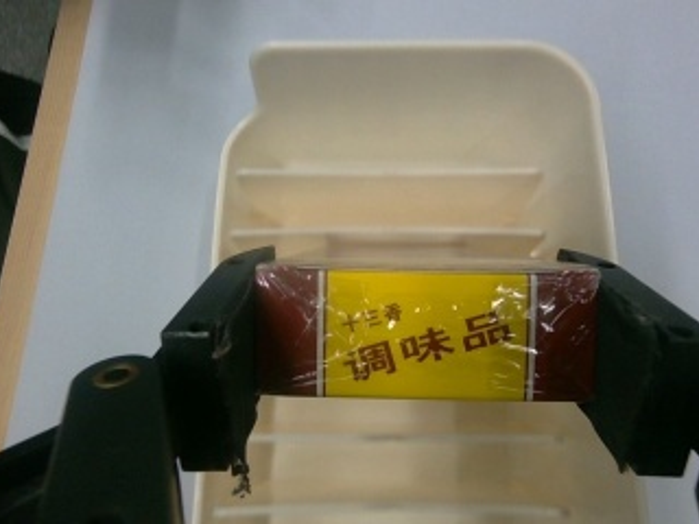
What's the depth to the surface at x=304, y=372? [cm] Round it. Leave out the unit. 8
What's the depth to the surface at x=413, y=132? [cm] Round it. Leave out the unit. 21
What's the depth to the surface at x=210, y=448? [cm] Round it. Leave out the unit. 7
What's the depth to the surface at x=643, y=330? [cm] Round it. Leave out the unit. 7
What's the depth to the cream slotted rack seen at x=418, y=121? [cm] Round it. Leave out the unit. 21
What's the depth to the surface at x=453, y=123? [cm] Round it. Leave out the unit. 21
